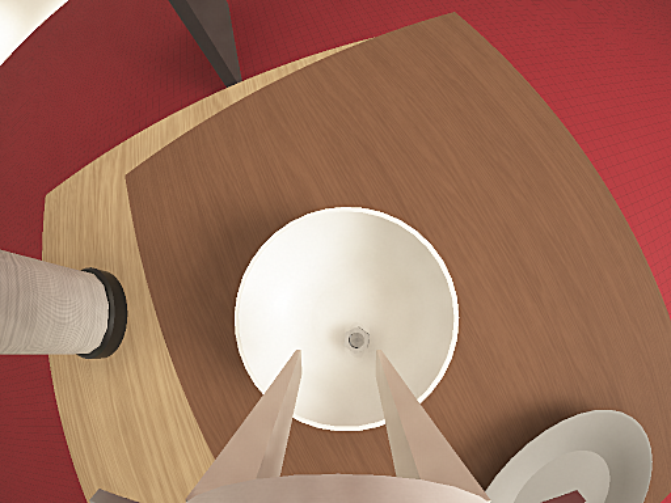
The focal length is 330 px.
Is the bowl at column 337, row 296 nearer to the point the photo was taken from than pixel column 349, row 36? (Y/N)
Y
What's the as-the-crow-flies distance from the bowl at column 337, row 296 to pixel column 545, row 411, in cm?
18.5 centimeters
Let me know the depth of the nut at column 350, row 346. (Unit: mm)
219 millimeters
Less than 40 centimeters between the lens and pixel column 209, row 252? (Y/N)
Y
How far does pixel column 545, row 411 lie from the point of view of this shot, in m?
0.195 meters
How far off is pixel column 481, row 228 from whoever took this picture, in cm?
23.5 centimeters
